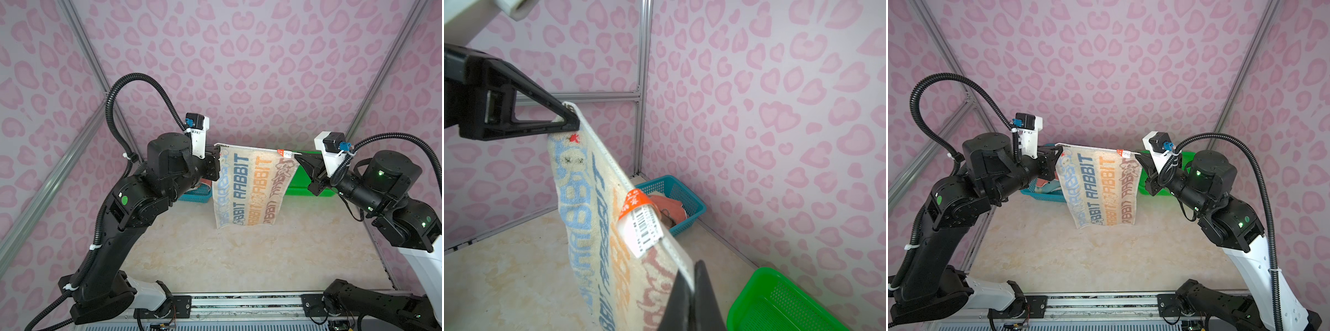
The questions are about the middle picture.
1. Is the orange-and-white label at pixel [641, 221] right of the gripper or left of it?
left
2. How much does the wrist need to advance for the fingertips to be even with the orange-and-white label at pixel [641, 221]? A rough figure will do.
approx. 0.02 m
